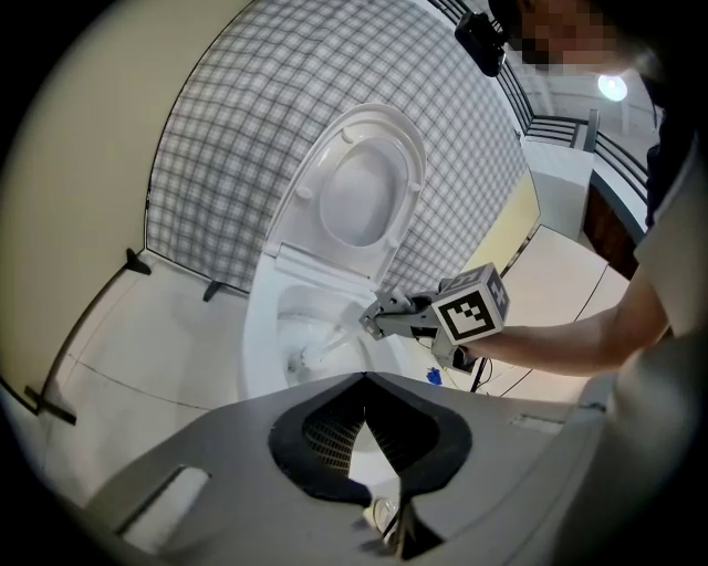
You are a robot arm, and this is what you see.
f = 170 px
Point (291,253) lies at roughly 0.416 meters from the camera.
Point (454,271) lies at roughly 1.149 meters from the camera.
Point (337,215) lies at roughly 0.477 meters from the camera.
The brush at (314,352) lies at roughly 0.496 meters from the camera.
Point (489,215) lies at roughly 0.951 meters from the camera.
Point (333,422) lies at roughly 0.069 meters from the camera.
